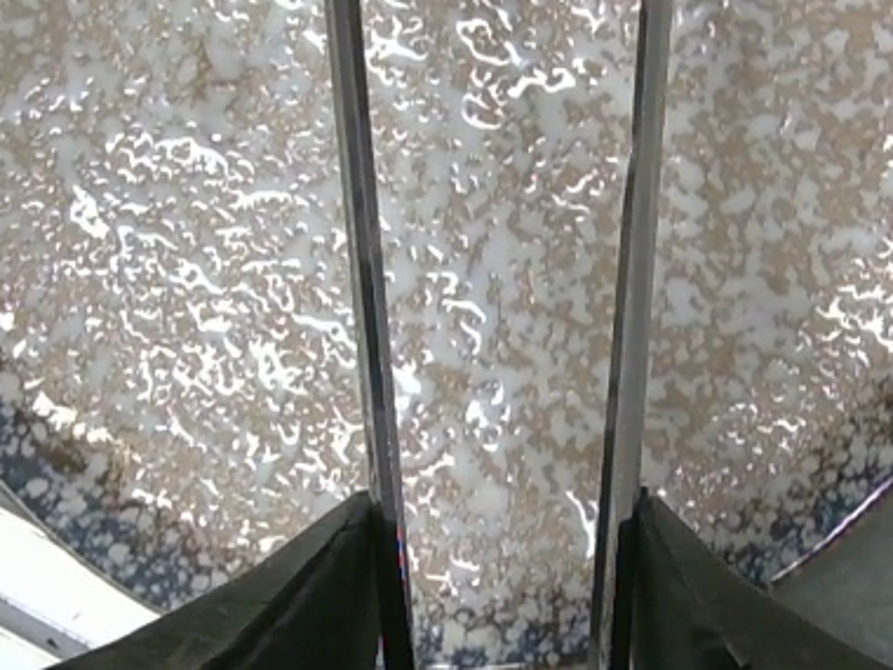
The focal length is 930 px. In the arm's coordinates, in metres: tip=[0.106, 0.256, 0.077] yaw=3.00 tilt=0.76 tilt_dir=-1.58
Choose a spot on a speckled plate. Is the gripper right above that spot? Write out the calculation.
Speckled plate: at (66, 106)
Spot straight below the gripper: (550, 450)
Gap right in the image ~ -0.111 m
Gap up in the image ~ 0.077 m
Image right, in the arm's axes = (cos(yaw), sin(yaw)) = (cos(3.00), sin(3.00)) = (-0.990, 0.141)
Image up, in the arm's axes = (-sin(yaw), cos(yaw)) = (-0.141, -0.990)
Move = gap right * image right + gap up * image up = -0.111 * (-0.990, 0.141) + 0.077 * (-0.141, -0.990) = (0.099, -0.092) m
Goal = tip + move = (0.106, 0.256) + (0.099, -0.092) = (0.205, 0.164) m
Length of the move = sqrt(0.099**2 + (-0.092)**2) = 0.135 m
Lined up (within 0.02 m)? 0.135 >= 0.02, so no
